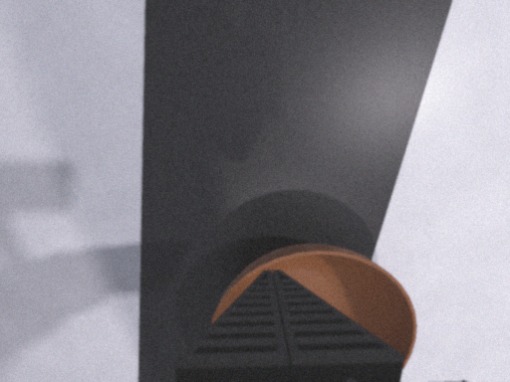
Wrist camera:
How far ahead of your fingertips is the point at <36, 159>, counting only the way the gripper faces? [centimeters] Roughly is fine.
11 centimeters.

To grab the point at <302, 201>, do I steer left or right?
Right.

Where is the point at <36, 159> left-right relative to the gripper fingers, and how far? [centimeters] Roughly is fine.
Left: 23 centimeters.

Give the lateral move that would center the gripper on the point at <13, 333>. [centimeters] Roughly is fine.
Left: 31 centimeters.

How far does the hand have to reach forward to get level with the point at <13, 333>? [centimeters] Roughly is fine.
11 centimeters.

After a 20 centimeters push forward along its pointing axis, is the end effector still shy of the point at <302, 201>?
No.

